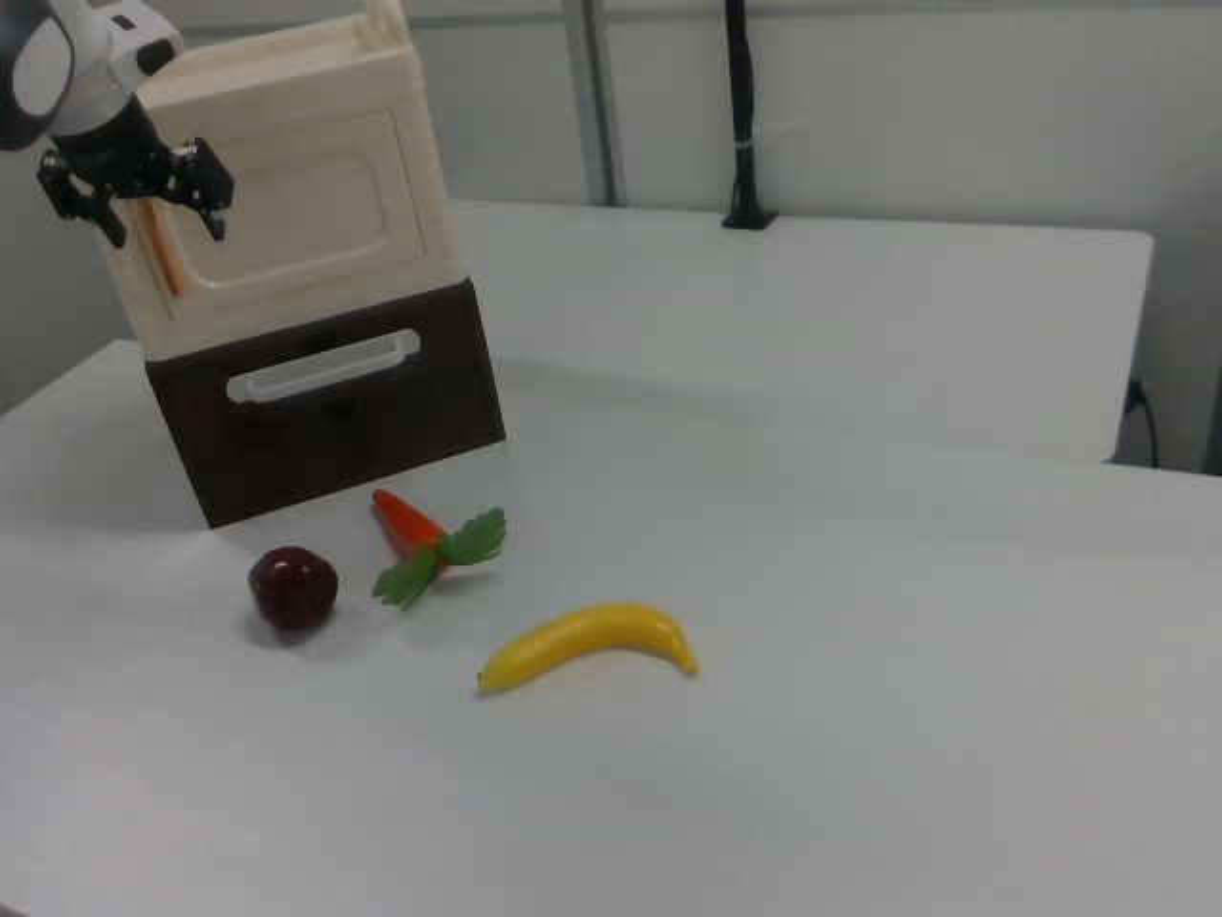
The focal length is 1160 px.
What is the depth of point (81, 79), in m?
0.853
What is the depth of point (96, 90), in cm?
86.8
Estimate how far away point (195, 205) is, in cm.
100.5
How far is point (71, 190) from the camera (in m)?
1.013
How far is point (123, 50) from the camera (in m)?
0.876
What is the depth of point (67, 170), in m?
0.976
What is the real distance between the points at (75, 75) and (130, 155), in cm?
8.9
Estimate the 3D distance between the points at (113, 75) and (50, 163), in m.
0.140
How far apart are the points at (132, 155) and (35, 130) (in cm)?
14.8
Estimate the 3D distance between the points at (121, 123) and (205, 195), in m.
0.111
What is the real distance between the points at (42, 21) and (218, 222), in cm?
27.6
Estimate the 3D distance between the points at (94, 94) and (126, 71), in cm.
3.3
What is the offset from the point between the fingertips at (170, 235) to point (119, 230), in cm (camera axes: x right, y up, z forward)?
-4.5, 0.4, -0.6
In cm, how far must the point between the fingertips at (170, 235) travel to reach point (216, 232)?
5.1
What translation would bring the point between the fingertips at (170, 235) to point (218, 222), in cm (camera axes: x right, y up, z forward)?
5.2, 0.7, -2.4
